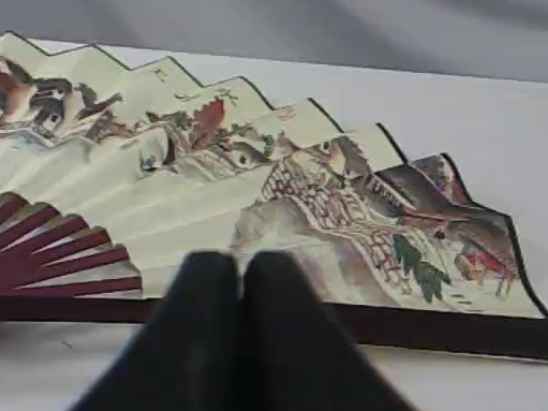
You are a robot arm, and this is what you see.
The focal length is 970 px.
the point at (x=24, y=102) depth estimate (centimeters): 58
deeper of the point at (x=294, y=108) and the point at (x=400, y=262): point at (x=294, y=108)
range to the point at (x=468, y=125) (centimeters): 63
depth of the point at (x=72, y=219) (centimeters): 47
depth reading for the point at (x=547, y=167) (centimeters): 59
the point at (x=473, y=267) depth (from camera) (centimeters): 48
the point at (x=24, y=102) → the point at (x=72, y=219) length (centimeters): 13
